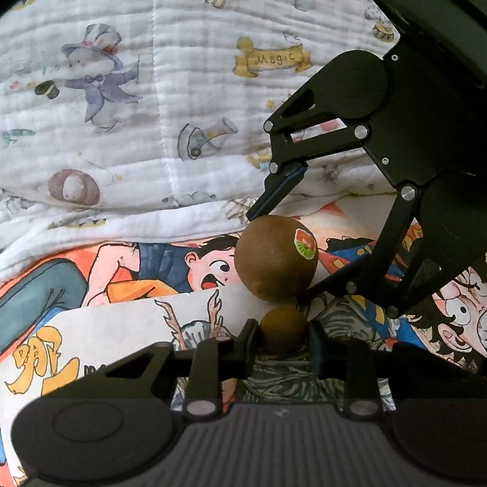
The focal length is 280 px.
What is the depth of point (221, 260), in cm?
20.7
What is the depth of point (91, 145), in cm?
13.6
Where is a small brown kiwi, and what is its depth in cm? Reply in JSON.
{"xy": [282, 339], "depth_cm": 15.1}
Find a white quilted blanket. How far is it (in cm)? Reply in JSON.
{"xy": [160, 112], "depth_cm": 15.1}
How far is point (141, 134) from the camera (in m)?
0.153
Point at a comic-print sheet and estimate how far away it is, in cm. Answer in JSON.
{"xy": [104, 330], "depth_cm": 13.7}
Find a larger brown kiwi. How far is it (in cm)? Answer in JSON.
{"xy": [271, 262], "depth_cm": 16.5}
